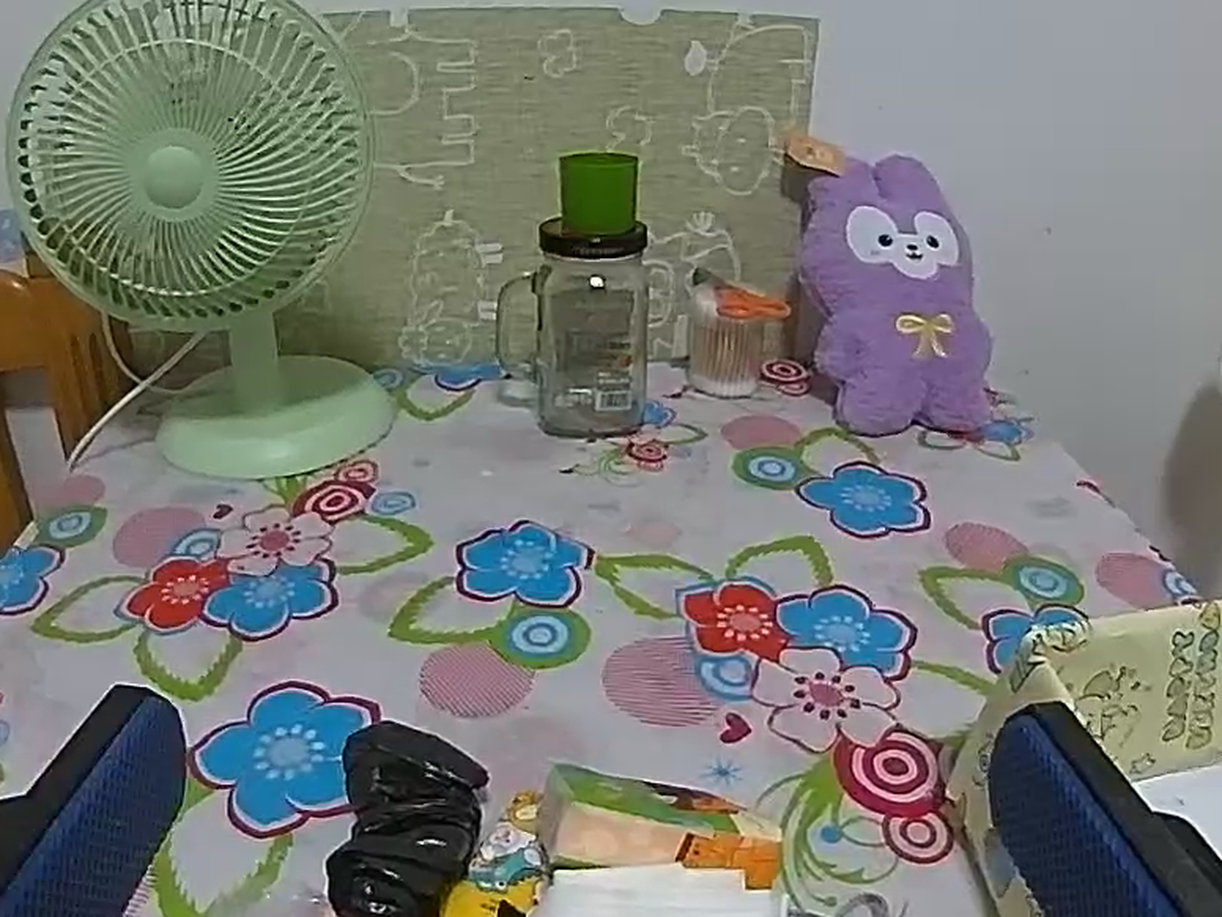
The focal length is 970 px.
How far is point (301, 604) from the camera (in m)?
0.490
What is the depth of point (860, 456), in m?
0.643
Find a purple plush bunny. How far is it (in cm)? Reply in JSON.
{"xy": [885, 251], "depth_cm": 67.7}
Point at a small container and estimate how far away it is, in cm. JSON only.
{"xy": [588, 287], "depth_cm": 62.8}
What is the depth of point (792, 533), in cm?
55.5
